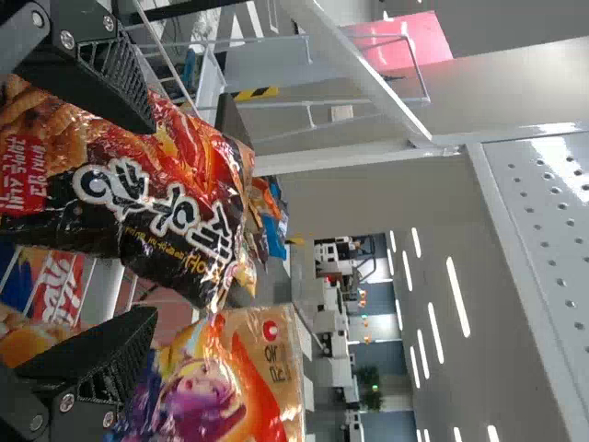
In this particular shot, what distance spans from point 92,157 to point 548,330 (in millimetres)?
329

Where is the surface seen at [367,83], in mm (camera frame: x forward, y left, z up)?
(285, -54, 107)

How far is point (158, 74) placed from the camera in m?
2.343

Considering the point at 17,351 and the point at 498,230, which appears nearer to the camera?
the point at 17,351

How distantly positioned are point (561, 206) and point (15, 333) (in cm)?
39.5

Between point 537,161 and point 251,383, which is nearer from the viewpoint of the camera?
point 251,383

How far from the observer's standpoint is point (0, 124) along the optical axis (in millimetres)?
212

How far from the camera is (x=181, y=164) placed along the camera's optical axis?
278 millimetres

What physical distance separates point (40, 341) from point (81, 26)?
0.568ft

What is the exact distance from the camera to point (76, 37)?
10.6 cm

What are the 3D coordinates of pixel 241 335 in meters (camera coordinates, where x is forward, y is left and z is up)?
(0.241, 0.038, -0.078)

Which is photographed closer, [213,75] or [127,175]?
[127,175]

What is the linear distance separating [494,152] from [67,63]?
1.116ft

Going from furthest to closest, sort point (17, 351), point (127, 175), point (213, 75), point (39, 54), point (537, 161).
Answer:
point (213, 75) > point (537, 161) > point (127, 175) > point (17, 351) > point (39, 54)

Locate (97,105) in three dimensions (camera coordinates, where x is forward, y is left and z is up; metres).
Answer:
(0.133, 0.074, 0.042)

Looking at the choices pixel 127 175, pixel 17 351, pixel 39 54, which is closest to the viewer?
pixel 39 54

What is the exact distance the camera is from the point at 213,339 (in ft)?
0.745

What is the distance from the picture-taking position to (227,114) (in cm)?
134.1

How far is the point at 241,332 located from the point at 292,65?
2294 mm

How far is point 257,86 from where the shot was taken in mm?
2266

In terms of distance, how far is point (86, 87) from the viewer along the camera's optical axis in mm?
121

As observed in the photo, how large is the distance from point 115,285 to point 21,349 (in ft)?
0.462

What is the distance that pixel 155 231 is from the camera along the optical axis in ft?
0.845
